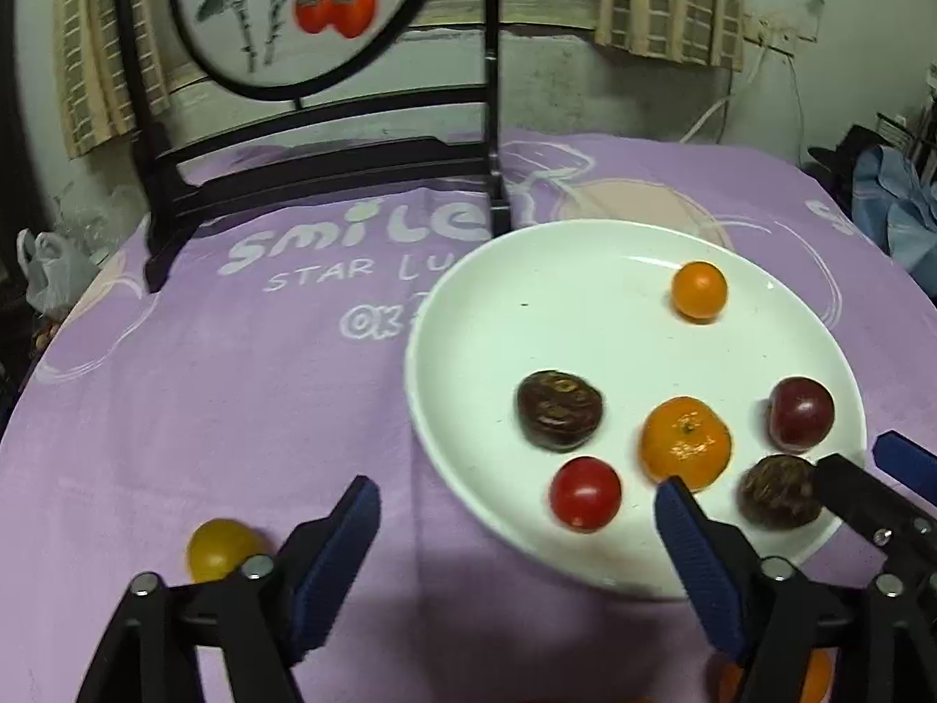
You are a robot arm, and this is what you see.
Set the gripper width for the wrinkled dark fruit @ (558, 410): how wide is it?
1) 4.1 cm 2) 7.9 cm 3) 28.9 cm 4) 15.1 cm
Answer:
1) 4.1 cm
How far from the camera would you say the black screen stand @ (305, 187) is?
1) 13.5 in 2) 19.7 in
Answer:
1) 13.5 in
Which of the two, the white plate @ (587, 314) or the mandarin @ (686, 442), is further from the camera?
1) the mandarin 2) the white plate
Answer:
2) the white plate
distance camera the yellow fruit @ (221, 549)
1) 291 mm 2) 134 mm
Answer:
2) 134 mm
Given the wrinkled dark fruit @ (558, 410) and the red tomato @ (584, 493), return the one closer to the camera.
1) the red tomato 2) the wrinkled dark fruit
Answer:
1) the red tomato
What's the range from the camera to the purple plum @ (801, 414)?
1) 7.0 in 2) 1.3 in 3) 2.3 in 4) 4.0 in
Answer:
1) 7.0 in
